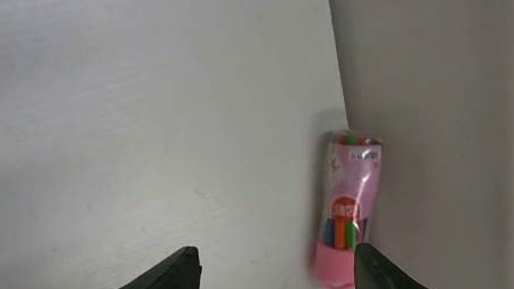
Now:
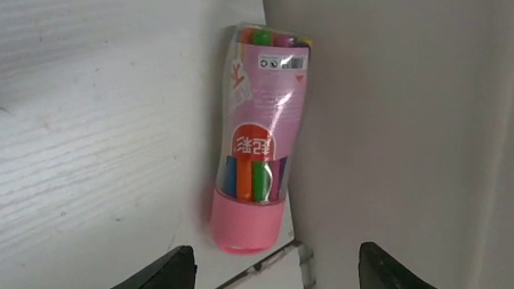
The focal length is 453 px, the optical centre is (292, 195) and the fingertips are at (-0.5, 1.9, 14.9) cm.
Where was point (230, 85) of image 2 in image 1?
[329, 171]
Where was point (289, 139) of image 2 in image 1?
[369, 205]
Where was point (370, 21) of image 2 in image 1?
[422, 126]
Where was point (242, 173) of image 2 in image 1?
[338, 229]
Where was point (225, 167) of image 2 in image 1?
[326, 226]
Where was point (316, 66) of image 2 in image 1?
[388, 159]
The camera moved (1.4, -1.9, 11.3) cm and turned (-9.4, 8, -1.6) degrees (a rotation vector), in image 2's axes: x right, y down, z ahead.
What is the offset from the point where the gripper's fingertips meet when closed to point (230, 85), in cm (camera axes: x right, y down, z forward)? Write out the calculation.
Match in image 1: (329, 171)
Lens distortion: small
With the camera's turn undone = (329, 171) rotated by (9.4, -8, 1.6) degrees = (267, 95)
Shift in x = 267 - 230 = 37 px
Pixels from centre = 267 - 292 = -25 px
Depth = (focal length * move right - pixels from centre * move ahead) / shift = (453 * 1.4 - (-25) * 11.3) / 37 = (634.2 - (-282.5)) / 37 = 916.7 / 37 = 24.8 cm
Right of the camera = (x - centre x) * depth / focal length = (230 - 292) * 24.8 / 453 = -3.4 cm
Down from the camera = (y - centre y) * depth / focal length = (85 - 195) * 24.8 / 453 = -6.0 cm
Offset = (right, down, depth) - fingertips = (-3.4, -6.0, 24.8) - (-0.5, 1.9, 14.9) = (-2.9, -7.9, 9.9) cm
Between the fingers? no
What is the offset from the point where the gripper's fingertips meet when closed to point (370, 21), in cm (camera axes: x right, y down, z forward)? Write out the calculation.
Match in image 1: (422, 126)
Lens distortion: small, but the point shifts too little to triangulate reliably
Depth: about 22.5 cm
Right of the camera = (x - centre x) * depth / focal length = (370 - 292) * 22.5 / 453 = 3.9 cm
Down from the camera = (y - centre y) * depth / focal length = (21 - 195) * 22.5 / 453 = -8.6 cm
Offset = (right, down, depth) - fingertips = (3.9, -8.6, 22.5) - (-0.5, 1.9, 14.9) = (4.4, -10.5, 7.6) cm
Between the fingers? no
